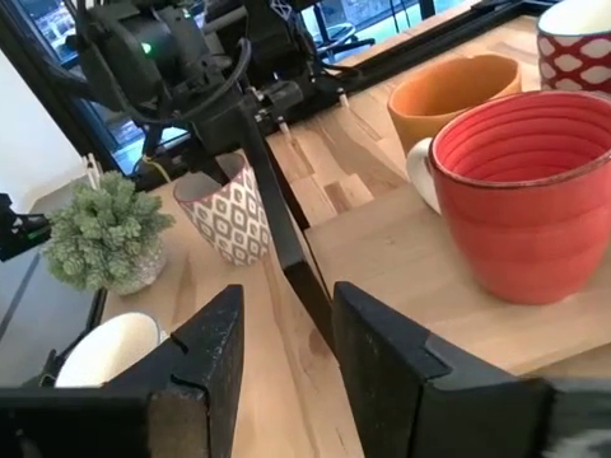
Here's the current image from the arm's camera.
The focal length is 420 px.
Query: Would the red mug at [519, 171] sit on the right once the photo is rotated through 180 degrees?
Result: no
Query: Would a person facing the camera see the green spiky plant ball at [110, 224] to the left of the red mug at [519, 171]?
Result: no
Query: For someone looking through this camera's viewfinder, is the green spiky plant ball at [110, 224] on their right or left?
Result: left
